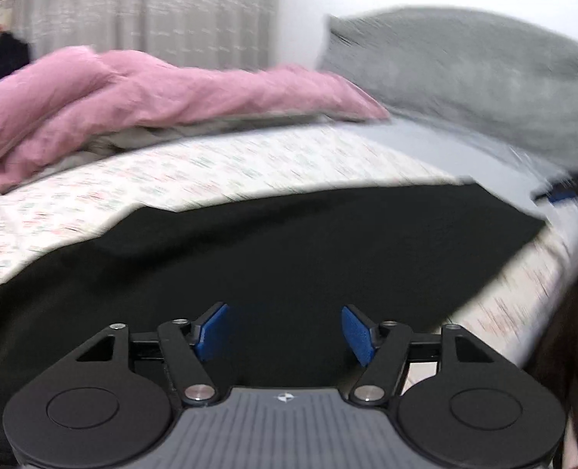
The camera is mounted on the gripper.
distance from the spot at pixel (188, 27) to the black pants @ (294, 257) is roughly 2.401 meters
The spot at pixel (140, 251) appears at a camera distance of 0.255 meters.
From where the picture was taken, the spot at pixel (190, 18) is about 1.728 meters away.
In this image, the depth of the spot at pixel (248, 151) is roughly 0.624 meters.
